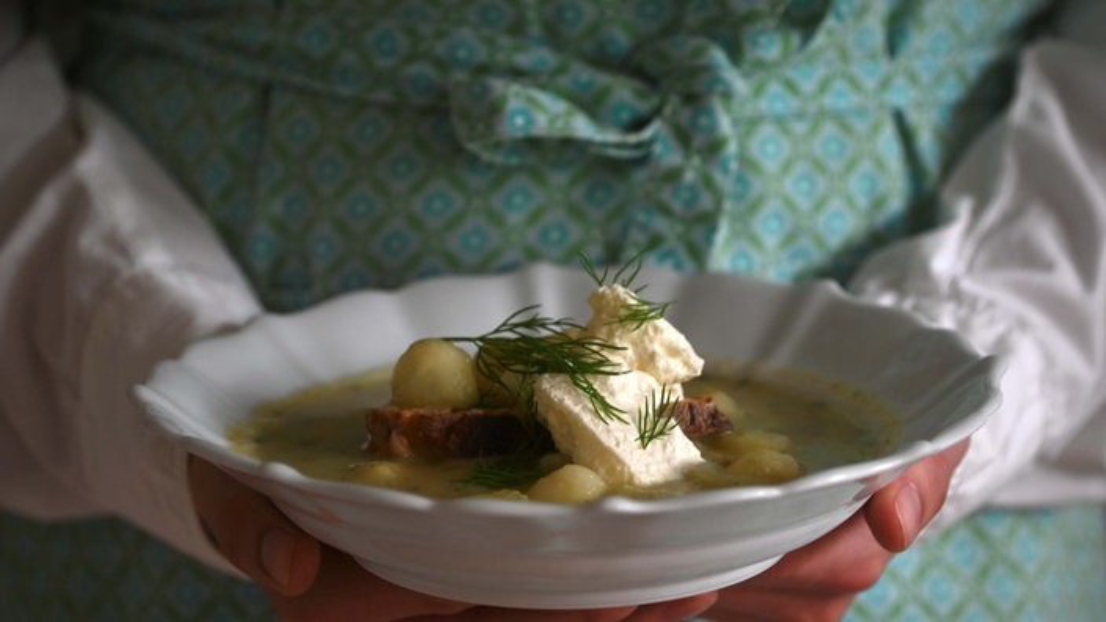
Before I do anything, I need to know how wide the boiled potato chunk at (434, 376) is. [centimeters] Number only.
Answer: 2.4
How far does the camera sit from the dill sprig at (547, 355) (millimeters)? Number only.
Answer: 517
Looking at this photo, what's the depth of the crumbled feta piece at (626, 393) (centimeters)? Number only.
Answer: 50.4
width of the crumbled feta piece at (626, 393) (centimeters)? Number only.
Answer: 4.0
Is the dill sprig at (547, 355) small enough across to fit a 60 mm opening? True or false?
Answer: true
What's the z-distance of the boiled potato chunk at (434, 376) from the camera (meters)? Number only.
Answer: 0.526
